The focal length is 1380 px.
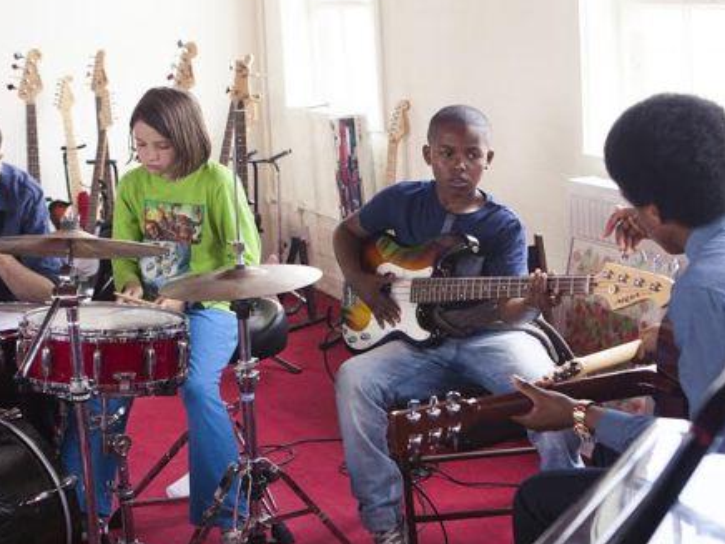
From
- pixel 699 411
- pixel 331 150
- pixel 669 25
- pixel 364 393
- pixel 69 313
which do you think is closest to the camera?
pixel 699 411

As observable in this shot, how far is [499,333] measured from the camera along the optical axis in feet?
12.2

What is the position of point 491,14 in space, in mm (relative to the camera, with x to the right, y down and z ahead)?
(481, -963, 5123)

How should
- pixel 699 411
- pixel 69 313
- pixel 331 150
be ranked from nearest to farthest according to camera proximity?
pixel 699 411 → pixel 69 313 → pixel 331 150

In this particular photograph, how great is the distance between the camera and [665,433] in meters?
2.08

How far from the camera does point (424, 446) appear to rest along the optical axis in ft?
9.67

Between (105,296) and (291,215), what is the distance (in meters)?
2.73

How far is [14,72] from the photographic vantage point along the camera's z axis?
6.89 metres

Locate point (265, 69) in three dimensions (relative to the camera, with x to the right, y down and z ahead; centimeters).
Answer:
(-51, -107, 729)

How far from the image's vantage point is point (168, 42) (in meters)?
7.19

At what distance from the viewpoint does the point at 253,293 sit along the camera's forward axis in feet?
10.3

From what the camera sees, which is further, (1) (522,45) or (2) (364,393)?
(1) (522,45)

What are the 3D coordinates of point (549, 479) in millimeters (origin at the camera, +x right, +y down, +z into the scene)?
(367, 407, 2694)

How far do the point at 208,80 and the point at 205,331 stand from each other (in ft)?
11.6

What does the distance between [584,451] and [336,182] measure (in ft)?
7.80

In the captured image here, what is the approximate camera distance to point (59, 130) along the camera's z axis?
6.97 metres

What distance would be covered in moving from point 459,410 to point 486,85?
249 centimetres

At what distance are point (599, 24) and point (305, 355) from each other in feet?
6.50

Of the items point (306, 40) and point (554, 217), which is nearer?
point (554, 217)

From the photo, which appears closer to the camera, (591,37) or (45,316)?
(45,316)

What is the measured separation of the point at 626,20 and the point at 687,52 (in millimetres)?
323

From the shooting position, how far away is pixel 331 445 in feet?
15.3

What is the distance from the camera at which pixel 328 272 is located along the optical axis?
6801 millimetres
